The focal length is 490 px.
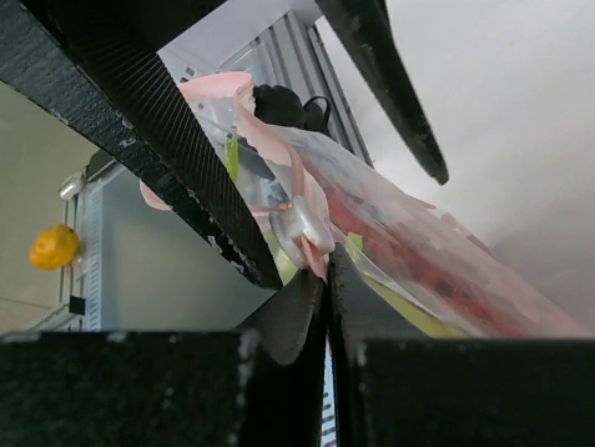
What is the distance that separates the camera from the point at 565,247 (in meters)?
0.406

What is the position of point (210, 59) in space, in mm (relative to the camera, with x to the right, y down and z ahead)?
(-144, -271, 806)

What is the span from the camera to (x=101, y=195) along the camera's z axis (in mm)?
921

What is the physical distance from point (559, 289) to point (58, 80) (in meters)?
0.408

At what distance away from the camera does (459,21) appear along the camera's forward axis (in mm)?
562

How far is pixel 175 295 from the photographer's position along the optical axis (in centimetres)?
69.7

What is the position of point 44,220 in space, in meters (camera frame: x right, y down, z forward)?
(-0.516, -0.007, 1.027)

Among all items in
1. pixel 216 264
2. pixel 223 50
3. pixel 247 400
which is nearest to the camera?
pixel 247 400

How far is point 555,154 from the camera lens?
43.9 cm

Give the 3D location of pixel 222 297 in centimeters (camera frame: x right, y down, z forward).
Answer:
(-9.5, 9.5, 63.9)

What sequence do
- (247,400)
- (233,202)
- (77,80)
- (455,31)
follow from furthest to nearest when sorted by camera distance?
(455,31)
(233,202)
(77,80)
(247,400)

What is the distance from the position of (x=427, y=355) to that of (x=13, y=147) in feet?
4.467

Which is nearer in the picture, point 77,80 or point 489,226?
point 77,80

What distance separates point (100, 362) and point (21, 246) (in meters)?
1.147

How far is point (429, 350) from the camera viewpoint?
0.139ft

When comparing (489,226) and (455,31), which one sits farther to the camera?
(455,31)

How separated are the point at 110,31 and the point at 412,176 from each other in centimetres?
44.4

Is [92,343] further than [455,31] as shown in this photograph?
No

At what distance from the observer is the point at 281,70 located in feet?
2.366

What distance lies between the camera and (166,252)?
74.5 cm

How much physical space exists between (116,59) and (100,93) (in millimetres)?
12

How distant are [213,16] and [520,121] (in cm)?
49.7

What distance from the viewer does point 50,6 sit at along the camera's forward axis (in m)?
0.102
